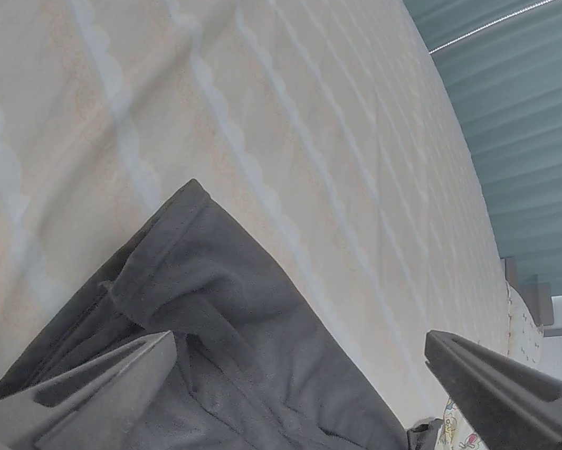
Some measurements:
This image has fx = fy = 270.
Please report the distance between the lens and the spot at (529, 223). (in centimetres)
123.6
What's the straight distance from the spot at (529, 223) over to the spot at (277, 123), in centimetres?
176.2
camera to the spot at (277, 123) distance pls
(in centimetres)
23.6
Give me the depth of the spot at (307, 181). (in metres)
0.251
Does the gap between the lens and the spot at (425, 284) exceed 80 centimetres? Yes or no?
No.
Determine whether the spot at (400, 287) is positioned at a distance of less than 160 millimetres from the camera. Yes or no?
No.
